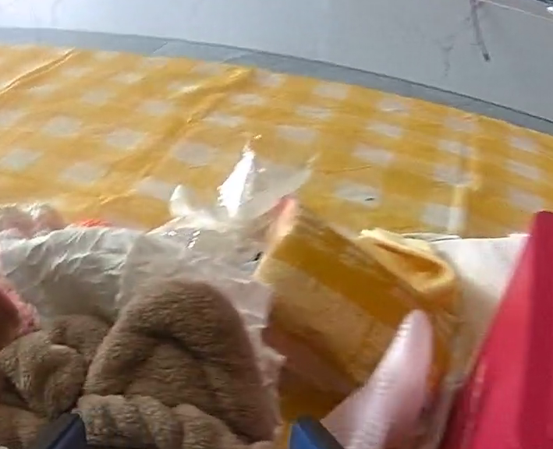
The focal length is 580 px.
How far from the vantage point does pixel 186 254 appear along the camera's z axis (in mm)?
215

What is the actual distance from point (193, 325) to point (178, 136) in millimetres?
307

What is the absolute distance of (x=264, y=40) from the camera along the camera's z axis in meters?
1.737

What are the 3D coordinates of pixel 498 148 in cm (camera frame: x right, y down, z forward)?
(19.8, -7.0, 49.3)

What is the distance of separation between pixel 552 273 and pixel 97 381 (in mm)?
155

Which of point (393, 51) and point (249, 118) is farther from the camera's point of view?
point (393, 51)

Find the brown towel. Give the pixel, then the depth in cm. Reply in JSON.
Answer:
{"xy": [177, 388], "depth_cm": 17.6}

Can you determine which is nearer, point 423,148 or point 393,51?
point 423,148

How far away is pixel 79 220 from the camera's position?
36.3 cm

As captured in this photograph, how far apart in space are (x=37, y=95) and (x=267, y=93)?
22.0cm

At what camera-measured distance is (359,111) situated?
0.522 m

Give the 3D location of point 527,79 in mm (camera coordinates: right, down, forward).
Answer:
(729, -426, 1544)

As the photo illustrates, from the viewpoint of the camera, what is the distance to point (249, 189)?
29.7 cm

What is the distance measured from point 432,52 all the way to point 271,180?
4.777ft

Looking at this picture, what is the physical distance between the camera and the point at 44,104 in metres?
0.508

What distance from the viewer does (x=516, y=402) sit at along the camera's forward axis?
137mm

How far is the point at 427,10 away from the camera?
1537mm

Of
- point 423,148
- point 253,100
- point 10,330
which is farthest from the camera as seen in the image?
point 253,100
